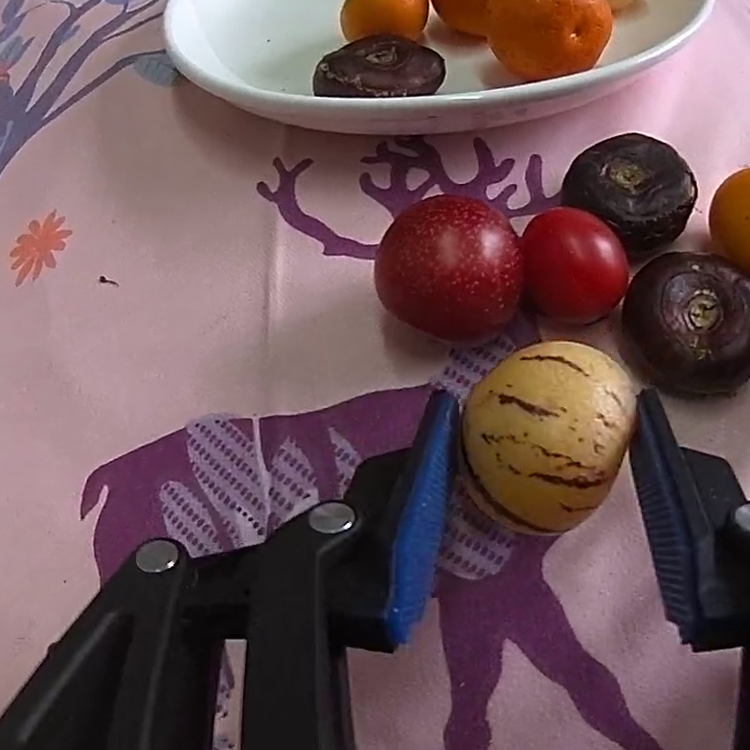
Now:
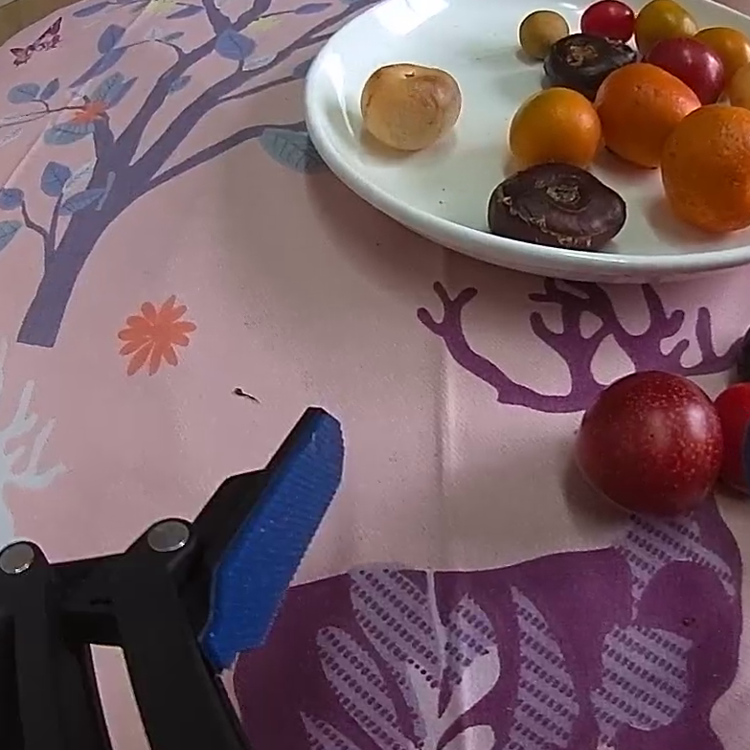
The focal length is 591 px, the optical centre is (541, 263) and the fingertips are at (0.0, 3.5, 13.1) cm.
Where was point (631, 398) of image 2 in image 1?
[417, 222]
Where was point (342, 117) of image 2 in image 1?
[196, 28]
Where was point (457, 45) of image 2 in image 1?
out of view
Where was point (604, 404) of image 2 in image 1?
[393, 232]
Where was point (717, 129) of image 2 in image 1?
out of view
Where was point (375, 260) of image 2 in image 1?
[224, 148]
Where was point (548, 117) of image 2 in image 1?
out of view
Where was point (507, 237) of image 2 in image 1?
[323, 96]
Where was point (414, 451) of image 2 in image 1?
[243, 307]
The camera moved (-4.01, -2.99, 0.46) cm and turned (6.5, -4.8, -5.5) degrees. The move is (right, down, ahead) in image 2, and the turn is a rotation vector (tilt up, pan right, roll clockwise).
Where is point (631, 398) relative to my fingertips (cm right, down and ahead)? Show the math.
Match in image 1: (417, 222)
Lens distortion: small
Corrected for the turn = (417, 222) rotated by (-6.5, 4.8, 5.5) degrees = (469, 280)
Disparity in x = 469 − 631 = -162 px
Pixels from centre = 469 − 541 = -72 px
Depth = (focal length × move right − pixels from centre × move ahead) / disparity = (591 × (-4.01) − (-72) × 0.46) / (-162) = (-2369.91 − (-33.12)) / (-162) = -2336.79 / (-162) = 14.4 cm
Right of the camera = (x − centre x) × depth / focal length = (631 − 541) × 14.4 / 591 = 2.2 cm
Down from the camera = (y − centre y) × depth / focal length = (398 − 263) × 14.4 / 591 = 3.3 cm
Offset = (right, down, depth) − fingertips = (2.2, 3.3, 14.4) − (0.0, 3.5, 13.1) = (2.2, -0.2, 1.3) cm
Would the fingertips close on that exact spot? maybe
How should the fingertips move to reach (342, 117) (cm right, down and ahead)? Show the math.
Match in image 1: (196, 28)
Lens distortion: too large to triangulate
Estimated depth ≈ 23.2 cm
Right of the camera ≈ -8.3 cm
Down from the camera ≈ -6.1 cm
Offset = (right, down, depth) − fingertips = (-8.3, -6.1, 23.2) − (0.0, 3.5, 13.1) = (-8.3, -9.6, 10.1) cm
Would the fingertips close on that exact spot? no
